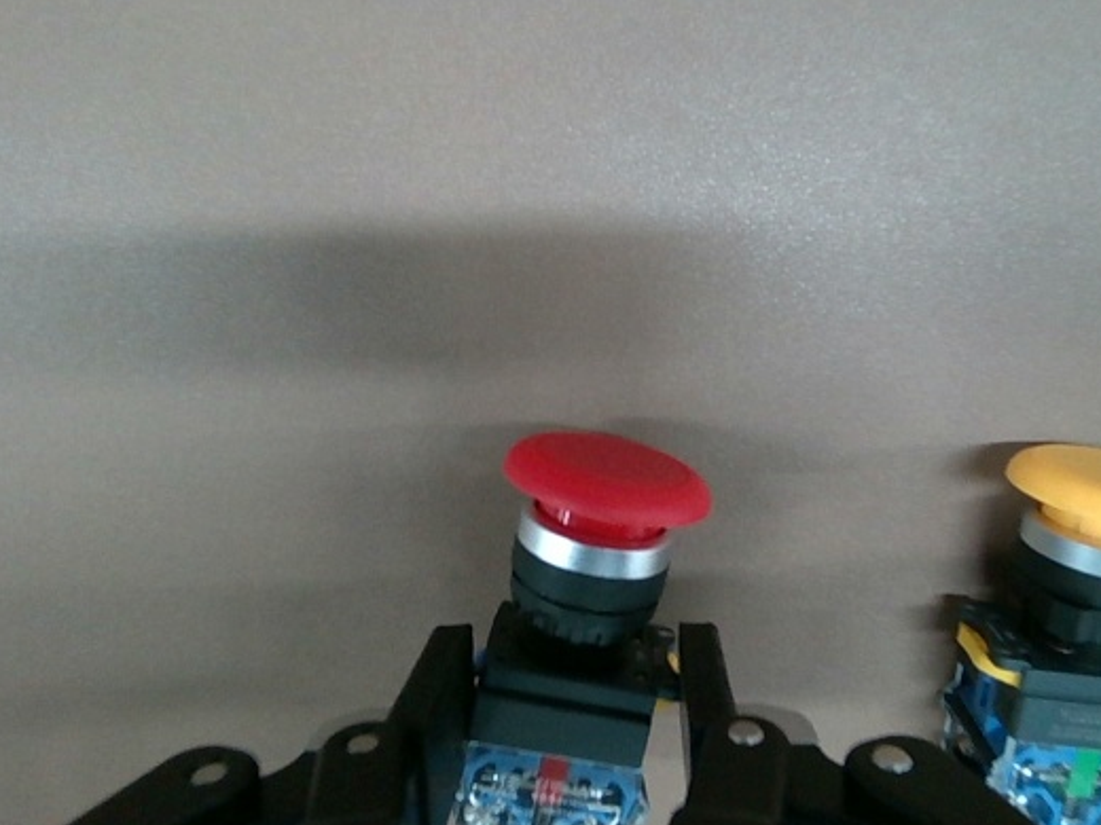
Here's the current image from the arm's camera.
The estimated length of the red cap is 38 mm.
The distance between the lens and the red cap is 144 mm.
